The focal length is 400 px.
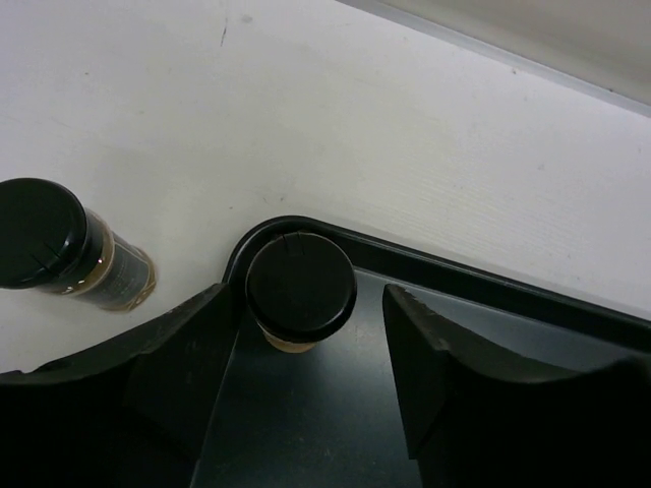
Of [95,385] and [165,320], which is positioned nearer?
[95,385]

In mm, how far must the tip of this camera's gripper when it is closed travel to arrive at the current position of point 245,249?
89

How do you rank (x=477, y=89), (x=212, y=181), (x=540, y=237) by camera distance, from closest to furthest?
(x=212, y=181), (x=540, y=237), (x=477, y=89)

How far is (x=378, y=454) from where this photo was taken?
23.3cm

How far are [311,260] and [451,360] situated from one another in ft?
0.252

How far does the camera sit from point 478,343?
0.089 metres

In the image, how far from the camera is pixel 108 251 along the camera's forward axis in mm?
170

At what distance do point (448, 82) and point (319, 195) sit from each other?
0.463 ft

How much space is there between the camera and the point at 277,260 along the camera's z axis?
0.483 feet

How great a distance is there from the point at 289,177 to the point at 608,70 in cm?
28.4

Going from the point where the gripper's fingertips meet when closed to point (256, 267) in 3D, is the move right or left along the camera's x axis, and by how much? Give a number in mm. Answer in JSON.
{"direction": "left", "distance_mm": 18}

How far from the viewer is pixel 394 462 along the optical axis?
23.3 centimetres

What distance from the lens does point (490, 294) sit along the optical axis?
25.4 centimetres

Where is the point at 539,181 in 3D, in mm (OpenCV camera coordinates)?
(166, -51, 295)

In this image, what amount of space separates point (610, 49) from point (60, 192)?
391 mm

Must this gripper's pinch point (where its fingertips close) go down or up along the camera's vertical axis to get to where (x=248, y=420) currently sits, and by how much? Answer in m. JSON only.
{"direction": "down", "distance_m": 0.082}

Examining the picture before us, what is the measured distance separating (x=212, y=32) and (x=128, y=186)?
0.132m

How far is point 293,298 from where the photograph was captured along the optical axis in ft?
0.466

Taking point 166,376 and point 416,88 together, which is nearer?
point 166,376

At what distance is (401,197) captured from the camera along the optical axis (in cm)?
27.6

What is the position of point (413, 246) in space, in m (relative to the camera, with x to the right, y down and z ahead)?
(0.065, -0.002, 0.268)

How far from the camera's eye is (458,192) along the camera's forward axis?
0.283 meters

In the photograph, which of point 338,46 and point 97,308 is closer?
point 97,308

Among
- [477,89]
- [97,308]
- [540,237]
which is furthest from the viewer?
[477,89]

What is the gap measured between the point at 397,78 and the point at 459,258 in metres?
0.144

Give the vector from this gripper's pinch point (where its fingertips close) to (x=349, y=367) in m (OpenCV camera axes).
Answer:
(0.024, 0.056, 0.094)

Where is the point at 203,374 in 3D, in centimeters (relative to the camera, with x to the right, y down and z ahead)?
(-3.4, 3.8, 11.9)
